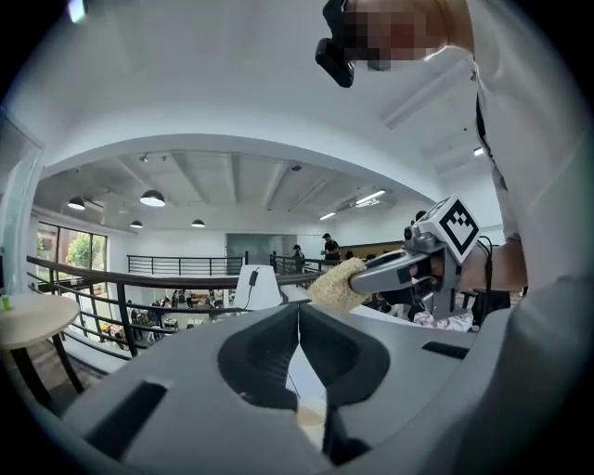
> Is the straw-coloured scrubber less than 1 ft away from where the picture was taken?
yes
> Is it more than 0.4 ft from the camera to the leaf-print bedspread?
I can't answer that: there isn't a leaf-print bedspread in the photo.
